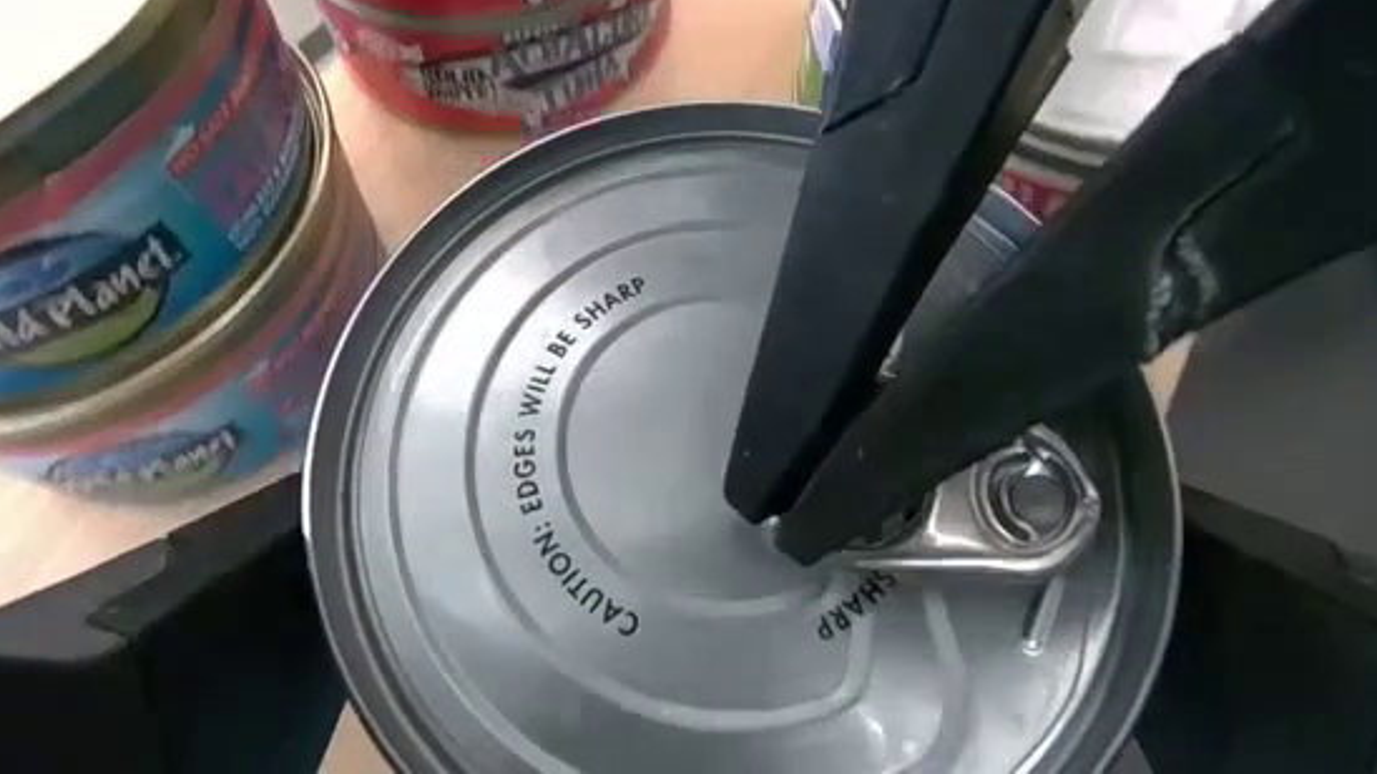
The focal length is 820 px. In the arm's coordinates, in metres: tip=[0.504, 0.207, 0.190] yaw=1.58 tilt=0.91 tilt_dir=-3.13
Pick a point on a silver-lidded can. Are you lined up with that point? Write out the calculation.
Silver-lidded can: at (667, 496)
Spot straight below the gripper: (723, 471)
Error right in the image: about -0.008 m
Error up in the image: about -0.014 m
Image right, in the arm's axes = (cos(yaw), sin(yaw)) = (cos(1.58), sin(1.58)) = (-0.009, 1.000)
Image up, in the arm's axes = (-sin(yaw), cos(yaw)) = (-1.000, -0.009)
Move = error right * image right + error up * image up = -0.008 * (-0.009, 1.000) + (-0.014) * (-1.000, -0.009) = (0.014, -0.008) m
New position = tip + move = (0.504, 0.207) + (0.014, -0.008) = (0.518, 0.199) m
Distance to move = sqrt(0.014^2 + (-0.008)^2) = 0.016 m
Lined up (within 0.02 m)? 0.016 < 0.02, so yes
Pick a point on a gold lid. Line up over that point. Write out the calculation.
Gold lid: at (59, 33)
Spot straight below the gripper: (723, 471)
Error right in the image: about -0.076 m
Error up in the image: about 0.034 m
Image right, in the arm's axes = (cos(yaw), sin(yaw)) = (cos(1.58), sin(1.58)) = (-0.009, 1.000)
Image up, in the arm's axes = (-sin(yaw), cos(yaw)) = (-1.000, -0.009)
Move = error right * image right + error up * image up = -0.076 * (-0.009, 1.000) + 0.034 * (-1.000, -0.009) = (-0.033, -0.076) m
New position = tip + move = (0.504, 0.207) + (-0.033, -0.076) = (0.471, 0.131) m
Distance to move = sqrt((-0.033)^2 + (-0.076)^2) = 0.083 m
Lined up before moving (within 0.02 m)? 0.083 >= 0.02, so no
